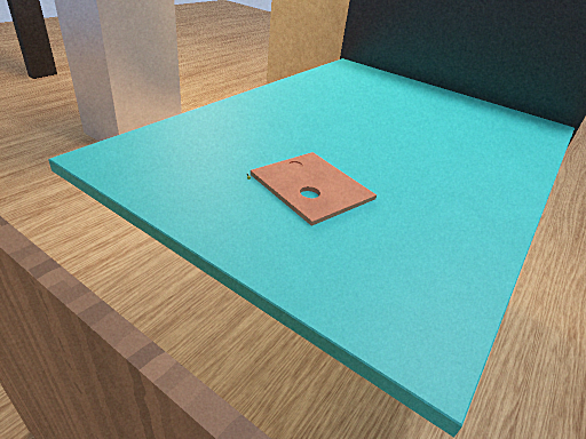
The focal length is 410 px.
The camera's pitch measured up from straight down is 53 deg.
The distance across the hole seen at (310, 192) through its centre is 0.040m.
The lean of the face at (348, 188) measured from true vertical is 90 deg.
